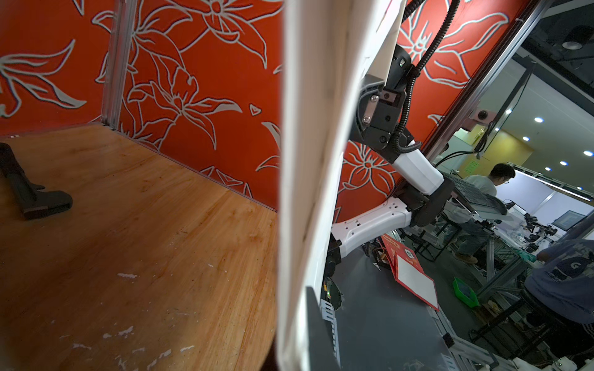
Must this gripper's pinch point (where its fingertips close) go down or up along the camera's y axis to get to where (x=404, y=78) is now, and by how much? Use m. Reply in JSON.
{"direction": "up", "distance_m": 0.193}

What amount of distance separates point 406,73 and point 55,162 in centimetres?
74.1

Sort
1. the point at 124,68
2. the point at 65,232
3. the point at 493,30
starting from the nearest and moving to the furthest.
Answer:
the point at 65,232 → the point at 493,30 → the point at 124,68

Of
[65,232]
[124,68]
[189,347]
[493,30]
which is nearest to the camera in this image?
[189,347]

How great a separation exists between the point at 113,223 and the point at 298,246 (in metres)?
0.515

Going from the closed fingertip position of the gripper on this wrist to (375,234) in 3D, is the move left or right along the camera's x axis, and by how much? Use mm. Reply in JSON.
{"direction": "right", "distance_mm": 179}

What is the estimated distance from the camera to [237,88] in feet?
2.229

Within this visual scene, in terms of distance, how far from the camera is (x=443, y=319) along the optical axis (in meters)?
0.675

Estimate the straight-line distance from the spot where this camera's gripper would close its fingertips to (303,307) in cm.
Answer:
2.1

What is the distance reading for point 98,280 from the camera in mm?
331

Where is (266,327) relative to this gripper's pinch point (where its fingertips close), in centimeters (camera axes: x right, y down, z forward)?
(-6.5, 21.4, 30.0)

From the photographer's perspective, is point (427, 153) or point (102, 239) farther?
point (427, 153)

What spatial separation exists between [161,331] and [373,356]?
420 millimetres

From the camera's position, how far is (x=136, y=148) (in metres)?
0.647

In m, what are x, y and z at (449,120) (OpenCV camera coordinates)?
(0.458, -0.170, 0.637)

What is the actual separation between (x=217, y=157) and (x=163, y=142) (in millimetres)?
204

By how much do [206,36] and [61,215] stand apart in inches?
21.87

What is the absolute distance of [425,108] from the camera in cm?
65.2

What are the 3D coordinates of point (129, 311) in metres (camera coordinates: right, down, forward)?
(-0.263, 0.189, 0.318)

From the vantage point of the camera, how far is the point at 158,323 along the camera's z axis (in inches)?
12.71

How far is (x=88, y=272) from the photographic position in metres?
0.334

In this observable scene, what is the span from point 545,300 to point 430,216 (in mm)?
2206

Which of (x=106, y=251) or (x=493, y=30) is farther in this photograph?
(x=493, y=30)

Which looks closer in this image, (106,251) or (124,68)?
(106,251)

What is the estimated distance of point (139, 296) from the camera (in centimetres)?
34.0

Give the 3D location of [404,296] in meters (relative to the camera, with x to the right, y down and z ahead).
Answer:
(0.337, 0.358, 0.676)

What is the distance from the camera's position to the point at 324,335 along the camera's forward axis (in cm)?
6.6
